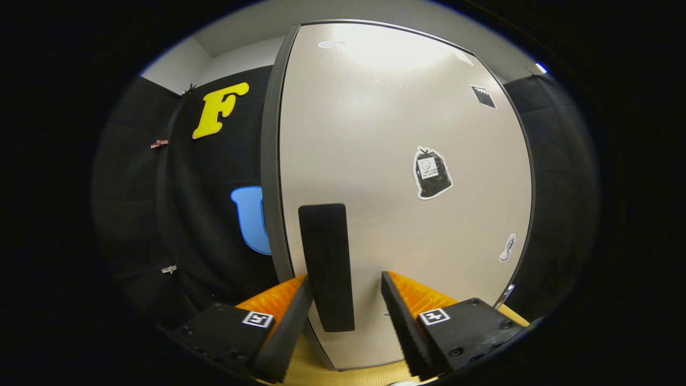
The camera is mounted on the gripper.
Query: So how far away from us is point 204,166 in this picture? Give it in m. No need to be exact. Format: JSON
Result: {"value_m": 0.55}
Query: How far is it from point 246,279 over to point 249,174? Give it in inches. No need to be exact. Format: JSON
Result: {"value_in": 20}
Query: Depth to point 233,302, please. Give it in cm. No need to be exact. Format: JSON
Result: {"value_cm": 57}
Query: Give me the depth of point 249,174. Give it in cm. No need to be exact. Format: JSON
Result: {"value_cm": 59}
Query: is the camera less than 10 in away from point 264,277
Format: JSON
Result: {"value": false}
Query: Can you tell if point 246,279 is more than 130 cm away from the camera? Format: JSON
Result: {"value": false}
